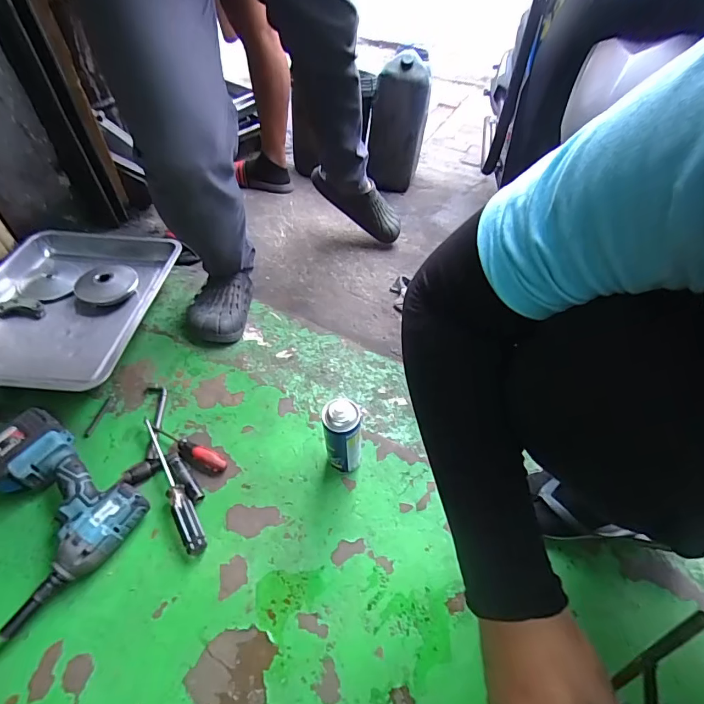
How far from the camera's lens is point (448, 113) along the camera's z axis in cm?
221.5

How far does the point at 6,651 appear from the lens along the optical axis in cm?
53.2

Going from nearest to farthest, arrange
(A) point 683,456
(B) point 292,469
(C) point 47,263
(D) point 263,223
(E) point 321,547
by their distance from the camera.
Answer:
(A) point 683,456
(E) point 321,547
(B) point 292,469
(C) point 47,263
(D) point 263,223

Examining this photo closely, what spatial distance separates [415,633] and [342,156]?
960mm

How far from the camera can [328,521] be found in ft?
2.060

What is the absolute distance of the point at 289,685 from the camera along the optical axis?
51.1 cm

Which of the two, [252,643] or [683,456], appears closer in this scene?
[683,456]

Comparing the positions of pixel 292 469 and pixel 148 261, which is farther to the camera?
pixel 148 261

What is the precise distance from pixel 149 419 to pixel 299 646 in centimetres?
41.9

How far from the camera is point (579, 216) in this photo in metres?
0.227

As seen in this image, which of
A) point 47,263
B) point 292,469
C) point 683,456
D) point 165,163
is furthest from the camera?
point 47,263

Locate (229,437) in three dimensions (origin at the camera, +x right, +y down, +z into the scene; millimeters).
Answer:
(-202, 142, 714)

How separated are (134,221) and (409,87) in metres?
0.944

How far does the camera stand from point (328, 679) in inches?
20.25

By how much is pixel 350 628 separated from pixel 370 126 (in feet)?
4.589

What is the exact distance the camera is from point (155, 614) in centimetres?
55.6

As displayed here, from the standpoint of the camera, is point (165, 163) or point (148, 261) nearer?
point (165, 163)

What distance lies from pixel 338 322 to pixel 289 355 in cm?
18.5

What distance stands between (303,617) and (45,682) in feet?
1.017

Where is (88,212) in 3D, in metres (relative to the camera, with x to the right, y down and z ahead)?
(-0.684, -0.363, 1.124)

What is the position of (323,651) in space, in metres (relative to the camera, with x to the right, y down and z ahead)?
(-0.036, 0.368, 0.533)

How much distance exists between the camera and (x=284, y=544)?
60.7 centimetres

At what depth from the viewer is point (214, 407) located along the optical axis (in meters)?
0.748
